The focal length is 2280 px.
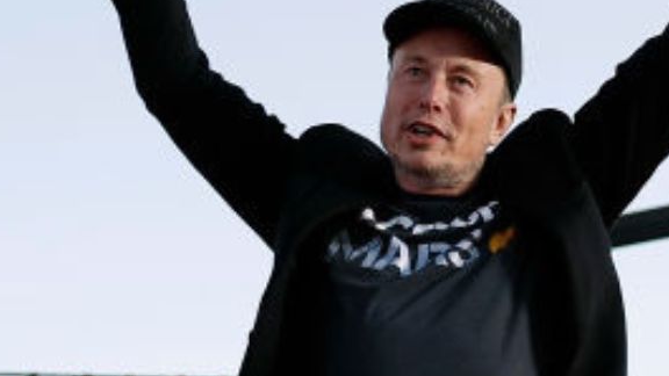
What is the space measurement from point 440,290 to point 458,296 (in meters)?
0.02

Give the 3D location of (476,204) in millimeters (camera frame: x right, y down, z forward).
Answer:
(184, 22, 2952)

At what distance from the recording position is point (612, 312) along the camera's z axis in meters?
2.89

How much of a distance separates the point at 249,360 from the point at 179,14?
509mm

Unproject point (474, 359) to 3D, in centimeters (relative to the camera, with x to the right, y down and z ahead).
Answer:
(17, 21, 278)

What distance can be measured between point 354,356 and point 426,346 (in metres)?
0.09

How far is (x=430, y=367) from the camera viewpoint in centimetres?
277

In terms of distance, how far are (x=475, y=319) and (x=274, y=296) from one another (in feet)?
0.86

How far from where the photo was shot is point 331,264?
2.92 m

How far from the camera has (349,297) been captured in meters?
2.86

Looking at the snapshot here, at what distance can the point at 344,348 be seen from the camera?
282 cm

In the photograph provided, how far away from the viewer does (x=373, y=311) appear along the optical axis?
283 centimetres

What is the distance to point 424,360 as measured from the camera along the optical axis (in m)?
2.77

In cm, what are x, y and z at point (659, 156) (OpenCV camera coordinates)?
(44, -4, 305)

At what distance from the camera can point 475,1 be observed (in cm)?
298

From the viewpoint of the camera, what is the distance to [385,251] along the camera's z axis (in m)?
2.92

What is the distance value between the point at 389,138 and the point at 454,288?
22 cm

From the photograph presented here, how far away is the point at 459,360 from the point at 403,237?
220 millimetres
